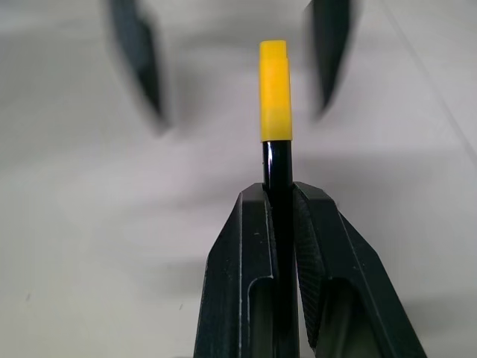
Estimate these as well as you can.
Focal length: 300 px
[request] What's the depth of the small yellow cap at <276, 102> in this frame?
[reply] 9.4 centimeters.
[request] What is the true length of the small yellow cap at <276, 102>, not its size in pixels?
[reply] 3.4 centimeters.
